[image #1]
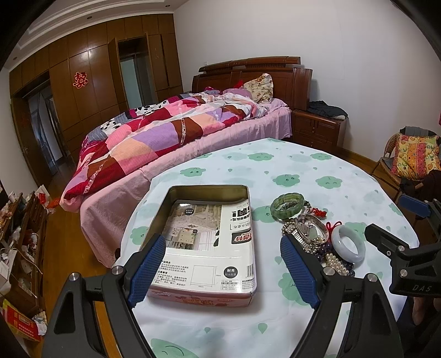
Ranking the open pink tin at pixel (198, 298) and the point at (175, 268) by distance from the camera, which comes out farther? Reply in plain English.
The point at (175, 268) sits farther back.
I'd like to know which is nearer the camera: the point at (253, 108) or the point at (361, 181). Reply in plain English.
The point at (361, 181) is the nearer one.
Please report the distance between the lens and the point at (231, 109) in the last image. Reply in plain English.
The point at (231, 109) in the last image sits about 50.1 in away.
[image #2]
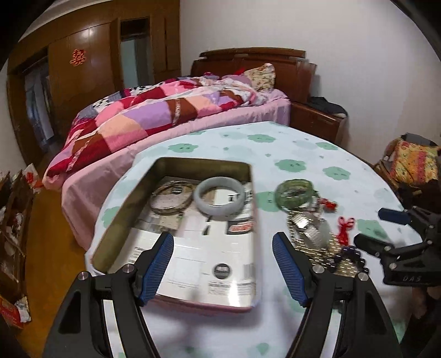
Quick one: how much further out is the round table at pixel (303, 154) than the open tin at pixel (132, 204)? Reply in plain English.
6.0 in behind.
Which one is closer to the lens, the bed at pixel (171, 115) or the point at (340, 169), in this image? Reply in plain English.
The point at (340, 169) is closer.
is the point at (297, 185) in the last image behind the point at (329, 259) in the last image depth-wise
Yes.
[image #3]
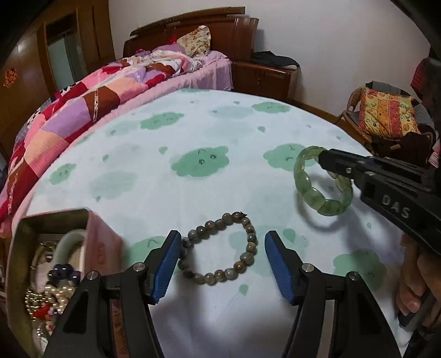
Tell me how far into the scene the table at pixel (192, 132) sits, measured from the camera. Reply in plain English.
The table at pixel (192, 132) sits about 8.5 in away.
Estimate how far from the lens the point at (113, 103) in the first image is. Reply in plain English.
That's 90.9 in.
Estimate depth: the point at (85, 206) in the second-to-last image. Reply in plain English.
It's roughly 23.5 in from the lens.
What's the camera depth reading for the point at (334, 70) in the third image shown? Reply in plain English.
About 39.8 in from the camera.
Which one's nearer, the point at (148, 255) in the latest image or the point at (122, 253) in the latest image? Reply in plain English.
The point at (148, 255) in the latest image is nearer.
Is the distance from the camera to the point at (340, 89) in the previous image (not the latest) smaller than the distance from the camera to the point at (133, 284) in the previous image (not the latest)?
No.
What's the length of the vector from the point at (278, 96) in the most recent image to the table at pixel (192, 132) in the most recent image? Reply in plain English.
That's roughly 51.1 in.
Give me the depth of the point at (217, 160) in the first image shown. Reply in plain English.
Around 18.1 in.
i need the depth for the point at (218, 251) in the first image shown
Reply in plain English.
About 9.6 in from the camera.
